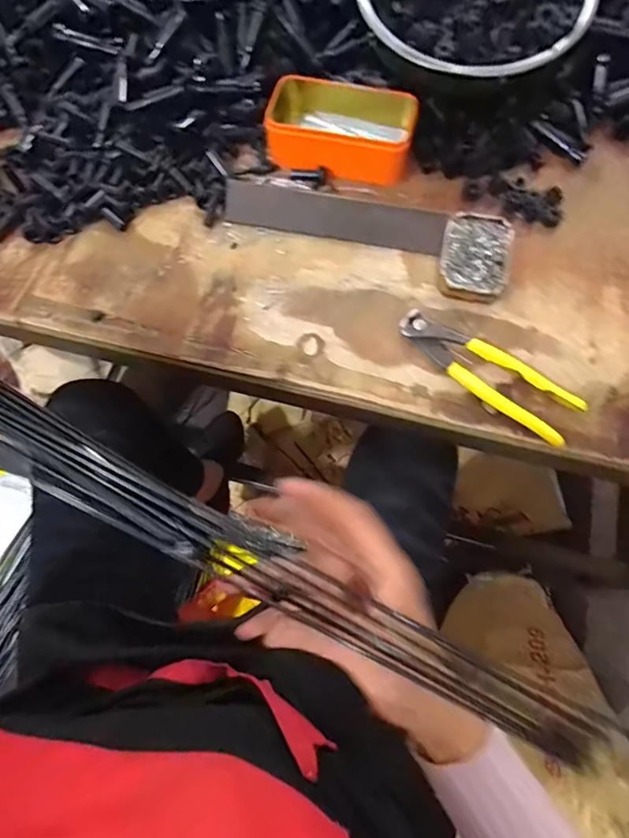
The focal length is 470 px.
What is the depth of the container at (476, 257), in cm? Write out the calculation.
Edges: (480, 213), (467, 299)
Physical span across the line of sight ≈ 8.2 cm
Span in pixels = √((480 - 467)² + (299 - 213)²) = 87 px
Depth = focal length × physical span / span in pixels = 470 × 8.2 / 87 = 44.3 cm
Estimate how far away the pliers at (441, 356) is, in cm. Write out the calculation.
Edges: (415, 308), (581, 411)
Physical span across the line of sight ≈ 17.0 cm
Span in pixels = √((581 - 415)² + (411 - 308)²) = 195 px
Depth = focal length × physical span / span in pixels = 470 × 17.0 / 195 = 41.0 cm
